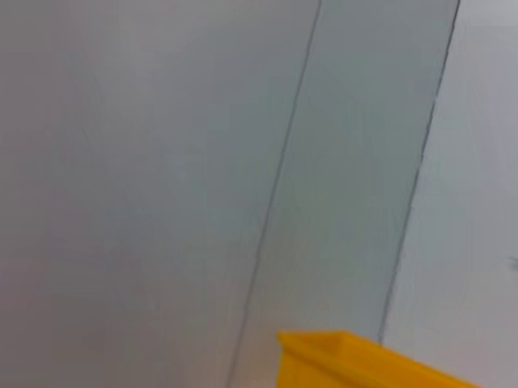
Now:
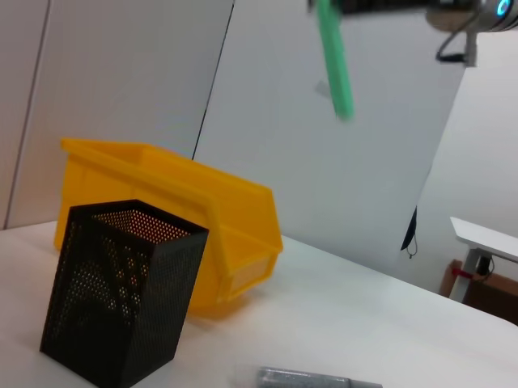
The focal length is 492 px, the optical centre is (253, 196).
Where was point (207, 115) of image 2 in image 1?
[392, 289]
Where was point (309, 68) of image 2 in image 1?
[501, 244]
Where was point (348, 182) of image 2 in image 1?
out of view
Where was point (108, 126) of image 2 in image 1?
[306, 309]
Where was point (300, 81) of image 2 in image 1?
[492, 257]
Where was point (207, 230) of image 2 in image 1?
out of view
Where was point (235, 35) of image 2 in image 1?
[417, 214]
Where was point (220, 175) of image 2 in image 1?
[422, 366]
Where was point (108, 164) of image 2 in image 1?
[319, 358]
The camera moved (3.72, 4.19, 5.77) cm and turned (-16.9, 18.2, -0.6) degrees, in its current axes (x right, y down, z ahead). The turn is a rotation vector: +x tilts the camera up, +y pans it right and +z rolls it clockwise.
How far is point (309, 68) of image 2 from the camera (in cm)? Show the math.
In image 1: (501, 244)
Lens distortion: small
Corrected for the turn = (501, 244) rotated by (16.9, -18.2, 0.6) degrees = (328, 100)
Parallax in y = 100 - 68 = 32 px
Pixels from centre = 100 - 196 = -96 px
Depth = (focal length * move down - pixels from centre * move ahead) / parallax = (492 * 4.19 - (-96) * 5.77) / 32 = (2061.48 - (-553.92)) / 32 = 2615.4 / 32 = 81.7 cm
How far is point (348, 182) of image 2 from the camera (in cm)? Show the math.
In image 1: out of view, so can't triangulate
Depth by eye: about 84.3 cm
